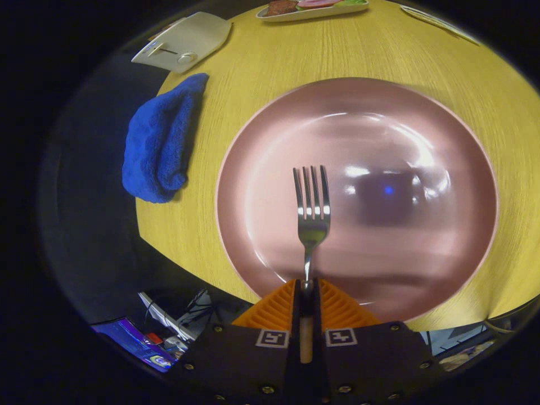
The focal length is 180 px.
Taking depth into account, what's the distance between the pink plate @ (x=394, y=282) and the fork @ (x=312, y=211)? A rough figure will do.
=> About 3 inches
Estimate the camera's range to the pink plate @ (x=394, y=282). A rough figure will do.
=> About 4 inches
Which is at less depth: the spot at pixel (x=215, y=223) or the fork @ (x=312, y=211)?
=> The fork @ (x=312, y=211)
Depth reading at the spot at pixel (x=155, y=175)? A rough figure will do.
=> About 7 inches
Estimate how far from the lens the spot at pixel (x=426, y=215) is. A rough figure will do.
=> About 3 inches
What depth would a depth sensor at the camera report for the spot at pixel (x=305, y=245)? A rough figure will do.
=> About 5 inches
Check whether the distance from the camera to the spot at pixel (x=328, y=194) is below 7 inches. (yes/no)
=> Yes
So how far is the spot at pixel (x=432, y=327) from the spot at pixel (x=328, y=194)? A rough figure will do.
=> About 7 inches
